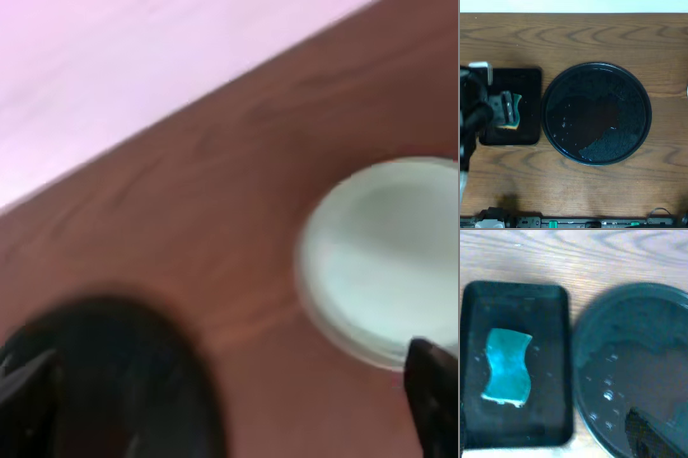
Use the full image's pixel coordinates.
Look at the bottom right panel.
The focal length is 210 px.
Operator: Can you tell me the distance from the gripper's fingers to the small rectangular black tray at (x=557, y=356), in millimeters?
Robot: 280 millimeters
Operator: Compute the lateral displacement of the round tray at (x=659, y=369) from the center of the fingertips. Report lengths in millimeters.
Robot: 216 millimeters to the right
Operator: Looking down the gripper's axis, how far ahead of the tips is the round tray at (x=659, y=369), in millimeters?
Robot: 259 millimeters
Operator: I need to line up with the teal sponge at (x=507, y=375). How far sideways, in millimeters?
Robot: 61 millimeters to the left
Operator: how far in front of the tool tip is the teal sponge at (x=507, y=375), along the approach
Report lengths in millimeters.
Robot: 201 millimeters
